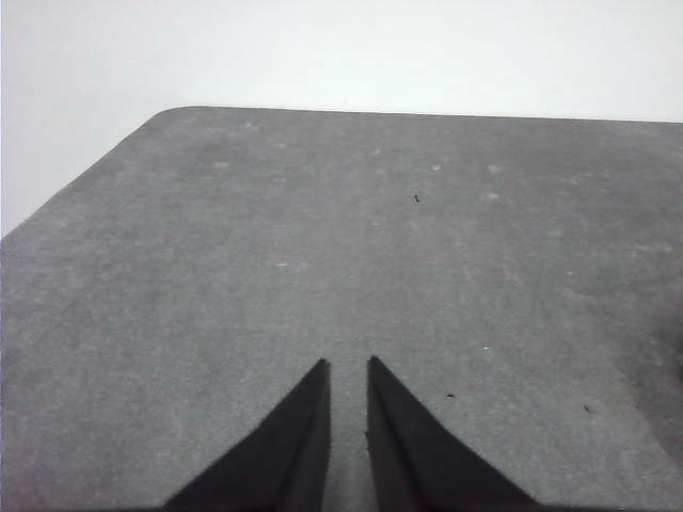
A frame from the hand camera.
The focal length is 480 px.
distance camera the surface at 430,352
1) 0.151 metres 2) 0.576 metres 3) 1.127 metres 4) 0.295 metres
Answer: 4
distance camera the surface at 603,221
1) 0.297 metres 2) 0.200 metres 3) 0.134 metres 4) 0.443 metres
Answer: 4
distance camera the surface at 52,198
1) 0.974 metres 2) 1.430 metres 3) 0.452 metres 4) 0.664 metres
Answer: 3
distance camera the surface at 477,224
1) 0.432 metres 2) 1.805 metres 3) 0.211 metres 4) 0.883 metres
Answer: 1
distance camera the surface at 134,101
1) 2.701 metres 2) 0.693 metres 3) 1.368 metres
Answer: 2
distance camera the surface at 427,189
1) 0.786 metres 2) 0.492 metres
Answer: 2
